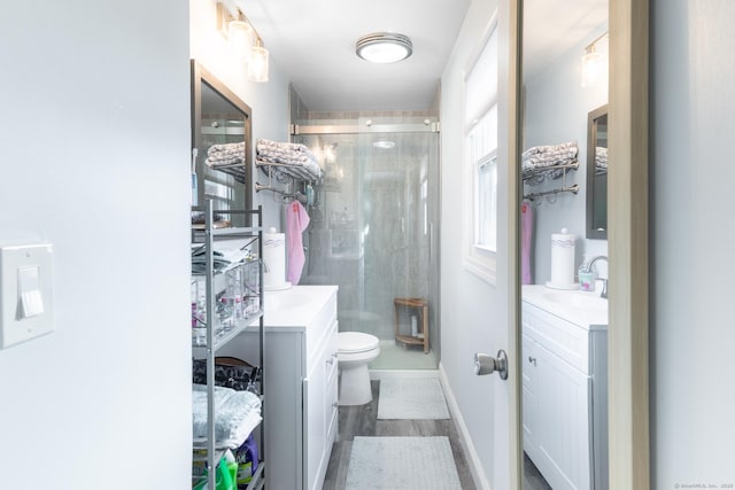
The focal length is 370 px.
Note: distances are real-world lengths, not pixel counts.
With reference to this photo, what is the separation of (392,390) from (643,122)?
9.06 ft

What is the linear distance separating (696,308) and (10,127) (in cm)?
81

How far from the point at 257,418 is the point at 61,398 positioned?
2.72 feet

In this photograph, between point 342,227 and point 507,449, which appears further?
point 342,227

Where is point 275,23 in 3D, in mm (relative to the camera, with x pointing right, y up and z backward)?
(-540, 1294, -2150)

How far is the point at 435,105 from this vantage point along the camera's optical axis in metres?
3.20

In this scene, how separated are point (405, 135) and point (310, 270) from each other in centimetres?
142

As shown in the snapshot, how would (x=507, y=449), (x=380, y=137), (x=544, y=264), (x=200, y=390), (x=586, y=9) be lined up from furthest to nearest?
1. (x=380, y=137)
2. (x=200, y=390)
3. (x=507, y=449)
4. (x=544, y=264)
5. (x=586, y=9)

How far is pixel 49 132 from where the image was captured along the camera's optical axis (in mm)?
473

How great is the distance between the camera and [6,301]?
428mm

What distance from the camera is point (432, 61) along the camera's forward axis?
2619 mm

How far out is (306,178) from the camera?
108 inches

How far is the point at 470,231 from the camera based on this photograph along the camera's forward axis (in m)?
2.13

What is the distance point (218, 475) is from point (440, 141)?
270cm

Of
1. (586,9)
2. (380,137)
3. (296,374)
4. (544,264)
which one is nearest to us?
(586,9)

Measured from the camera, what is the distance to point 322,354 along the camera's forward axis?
1.79m

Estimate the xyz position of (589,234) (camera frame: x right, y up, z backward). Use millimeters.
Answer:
(360, 17, -596)

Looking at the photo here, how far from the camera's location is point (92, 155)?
0.54 meters

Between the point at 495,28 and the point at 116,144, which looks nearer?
the point at 116,144

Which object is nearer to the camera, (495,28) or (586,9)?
(586,9)

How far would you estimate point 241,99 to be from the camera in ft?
6.50

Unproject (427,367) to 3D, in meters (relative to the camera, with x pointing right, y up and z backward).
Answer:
(0.52, -1.05, -3.15)

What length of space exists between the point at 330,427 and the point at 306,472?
0.53 meters
